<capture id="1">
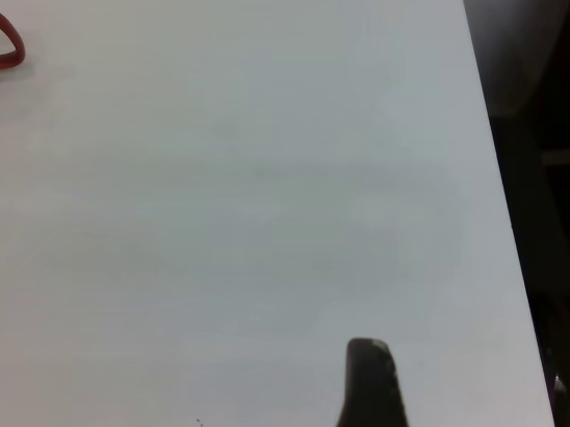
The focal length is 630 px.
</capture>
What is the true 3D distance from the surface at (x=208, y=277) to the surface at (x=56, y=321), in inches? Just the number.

4.5

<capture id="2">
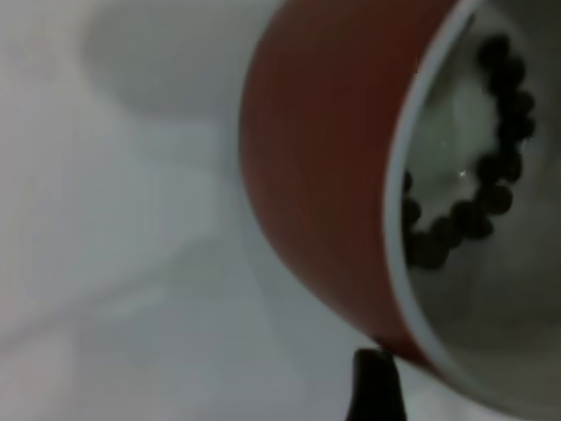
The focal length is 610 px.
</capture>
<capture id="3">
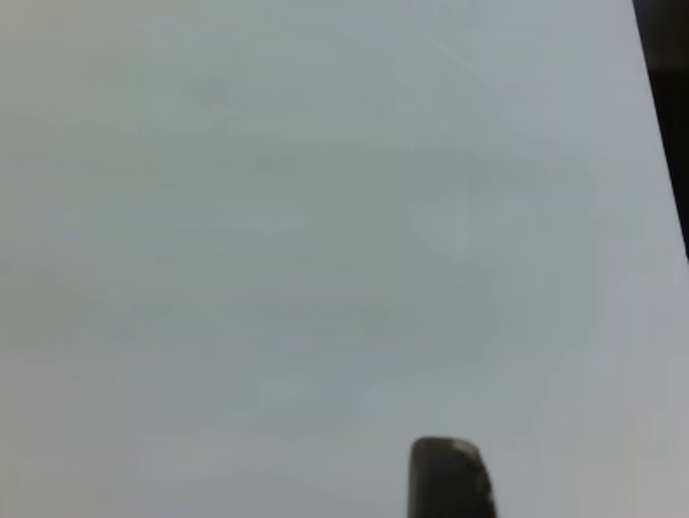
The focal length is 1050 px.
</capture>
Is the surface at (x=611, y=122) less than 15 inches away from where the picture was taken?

no

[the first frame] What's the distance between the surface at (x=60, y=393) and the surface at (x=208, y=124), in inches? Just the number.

9.7

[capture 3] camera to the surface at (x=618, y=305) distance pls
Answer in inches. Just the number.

20.0

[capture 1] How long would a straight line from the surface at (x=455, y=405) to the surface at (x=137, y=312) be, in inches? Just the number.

9.3

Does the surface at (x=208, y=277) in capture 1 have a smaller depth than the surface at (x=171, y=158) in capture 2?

no

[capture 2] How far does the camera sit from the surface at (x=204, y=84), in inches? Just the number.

6.2

